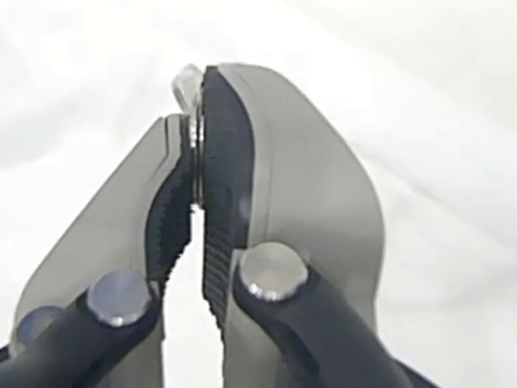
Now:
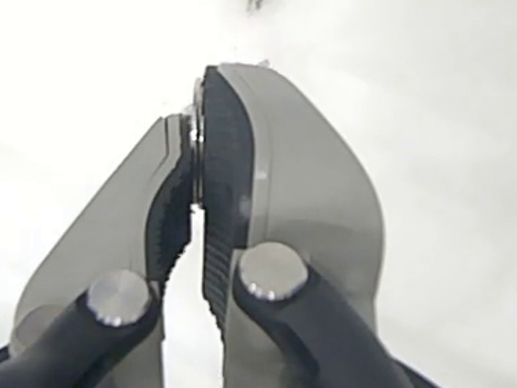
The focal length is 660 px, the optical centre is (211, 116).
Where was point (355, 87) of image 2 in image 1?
out of view
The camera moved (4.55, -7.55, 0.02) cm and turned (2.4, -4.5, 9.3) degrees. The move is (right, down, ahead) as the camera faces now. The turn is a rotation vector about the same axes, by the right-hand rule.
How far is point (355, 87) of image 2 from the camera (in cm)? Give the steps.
Match in image 1: out of view, so can't triangulate
Estimated depth ≈ 18.2 cm
